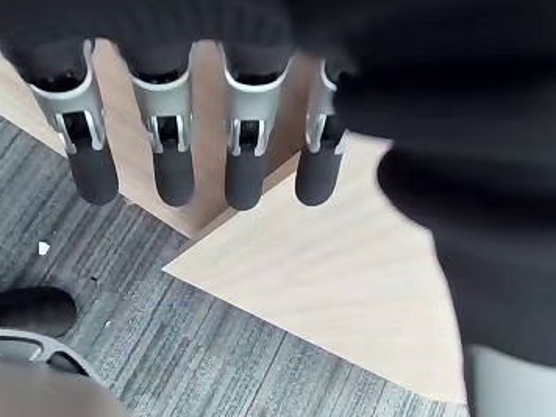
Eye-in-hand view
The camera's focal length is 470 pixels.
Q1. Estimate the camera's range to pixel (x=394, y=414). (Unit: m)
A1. 0.698 meters

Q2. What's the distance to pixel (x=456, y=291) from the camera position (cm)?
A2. 5.6 centimeters

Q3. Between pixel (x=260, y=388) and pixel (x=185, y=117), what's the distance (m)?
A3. 0.540 meters

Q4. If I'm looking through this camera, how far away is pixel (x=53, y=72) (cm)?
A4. 10.2 centimeters

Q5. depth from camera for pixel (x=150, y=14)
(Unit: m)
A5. 0.064 meters

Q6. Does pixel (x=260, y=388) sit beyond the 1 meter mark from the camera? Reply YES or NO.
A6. NO

